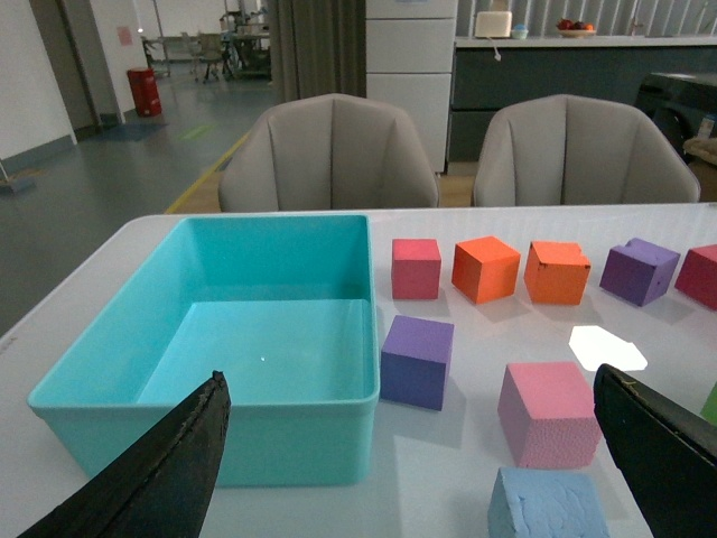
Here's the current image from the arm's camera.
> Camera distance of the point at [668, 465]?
Around 79 mm.
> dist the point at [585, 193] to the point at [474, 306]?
Estimated: 643 mm.
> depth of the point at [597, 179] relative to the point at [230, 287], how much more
416 mm more distance.
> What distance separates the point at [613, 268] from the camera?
Looks like 573 mm.
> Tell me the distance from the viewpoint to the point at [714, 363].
471 mm.
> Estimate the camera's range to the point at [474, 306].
569 mm, roughly.
